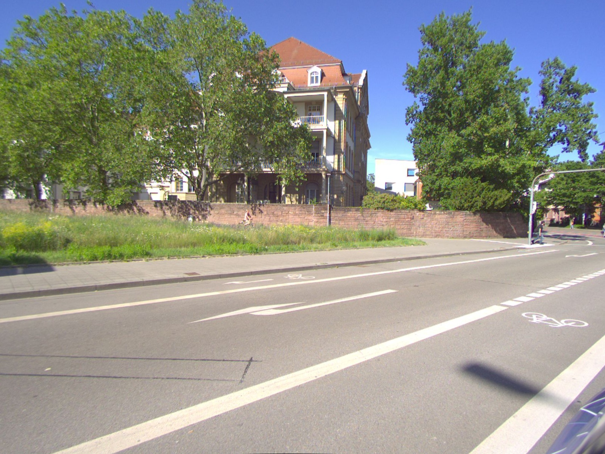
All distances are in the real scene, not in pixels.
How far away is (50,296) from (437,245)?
1891 cm

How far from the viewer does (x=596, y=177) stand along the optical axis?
75.5 m

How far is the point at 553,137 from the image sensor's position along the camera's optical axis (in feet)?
107

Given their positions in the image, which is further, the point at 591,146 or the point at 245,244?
the point at 591,146

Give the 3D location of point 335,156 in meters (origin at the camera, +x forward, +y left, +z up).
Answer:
(42.25, -3.72, 7.61)

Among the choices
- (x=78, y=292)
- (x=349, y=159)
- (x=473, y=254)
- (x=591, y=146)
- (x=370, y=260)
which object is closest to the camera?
(x=78, y=292)

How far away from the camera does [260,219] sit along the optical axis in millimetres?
30947

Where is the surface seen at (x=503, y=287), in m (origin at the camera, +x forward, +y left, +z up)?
(9.10, -4.78, -1.38)

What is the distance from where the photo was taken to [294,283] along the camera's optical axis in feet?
29.7

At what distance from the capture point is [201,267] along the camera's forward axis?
414 inches

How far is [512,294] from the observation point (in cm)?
812

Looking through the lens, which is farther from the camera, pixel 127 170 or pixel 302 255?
pixel 127 170

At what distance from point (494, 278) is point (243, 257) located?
7.79m

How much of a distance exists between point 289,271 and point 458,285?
4.62 meters

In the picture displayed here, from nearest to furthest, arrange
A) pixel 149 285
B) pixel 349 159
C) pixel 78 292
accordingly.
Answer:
pixel 78 292 < pixel 149 285 < pixel 349 159

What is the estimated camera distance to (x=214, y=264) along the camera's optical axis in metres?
11.1

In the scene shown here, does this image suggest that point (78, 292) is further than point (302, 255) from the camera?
No

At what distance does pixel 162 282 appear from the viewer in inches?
348

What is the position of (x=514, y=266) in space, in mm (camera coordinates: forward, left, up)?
(13480, -7466, -1347)

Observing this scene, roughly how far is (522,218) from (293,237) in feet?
94.6

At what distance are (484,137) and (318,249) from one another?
79.3ft

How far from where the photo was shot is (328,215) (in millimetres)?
29825

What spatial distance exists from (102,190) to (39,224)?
25817 millimetres
